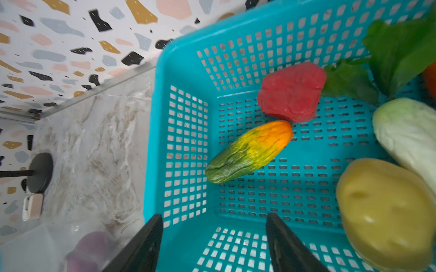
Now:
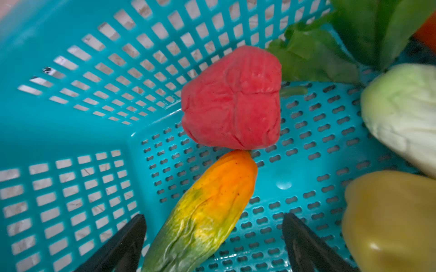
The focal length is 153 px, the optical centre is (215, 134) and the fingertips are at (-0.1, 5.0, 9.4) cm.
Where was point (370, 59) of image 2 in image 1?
[385, 90]
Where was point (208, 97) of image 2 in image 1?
[280, 82]
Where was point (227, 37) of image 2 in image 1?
[300, 55]
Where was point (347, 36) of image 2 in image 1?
[376, 73]
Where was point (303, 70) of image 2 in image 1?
[342, 87]
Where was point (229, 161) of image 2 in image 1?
[278, 122]
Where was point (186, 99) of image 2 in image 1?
[266, 81]
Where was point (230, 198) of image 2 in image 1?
[274, 139]
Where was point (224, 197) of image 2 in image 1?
[270, 138]
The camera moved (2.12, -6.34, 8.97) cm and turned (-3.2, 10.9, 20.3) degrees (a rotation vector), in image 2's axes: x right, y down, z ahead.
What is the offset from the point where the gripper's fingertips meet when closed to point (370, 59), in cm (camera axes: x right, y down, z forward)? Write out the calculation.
Match in image 1: (385, 90)
Lens distortion: small
Corrected for the turn = (385, 90) rotated by (3.2, -10.9, -20.3) degrees = (312, 44)
Disparity in x = 312 - 370 = -58 px
Pixels from centre = 312 - 215 = 97 px
Depth = (focal length * move right - pixels from centre * move ahead) / disparity = (153 * 2.12 - 97 * 8.97) / (-58) = (324.36 - 870.09) / (-58) = -545.73 / (-58) = 9.4 cm
Right of the camera ~ 9.6 cm
Down from the camera ~ -4.3 cm
Offset = (right, down, depth) - fingertips = (9.6, -4.3, 9.4) - (-0.1, 5.0, 9.4) = (9.7, -9.3, 0.0) cm
Between the fingers? no
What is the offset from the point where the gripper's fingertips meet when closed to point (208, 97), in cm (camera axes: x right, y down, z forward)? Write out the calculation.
Match in image 1: (280, 82)
Lens distortion: small, but non-square pixels can throw off triangulation
Depth by eye ~ 10.0 cm
Right of the camera = (x - centre x) * depth / focal length = (208 - 215) * 10.0 / 153 = -0.5 cm
Down from the camera = (y - centre y) * depth / focal length = (97 - 134) * 10.0 / 153 = -2.4 cm
Offset = (right, down, depth) - fingertips = (-0.5, -2.4, 10.0) - (-0.1, 5.0, 9.4) = (-0.4, -7.4, 0.6) cm
Between the fingers? no
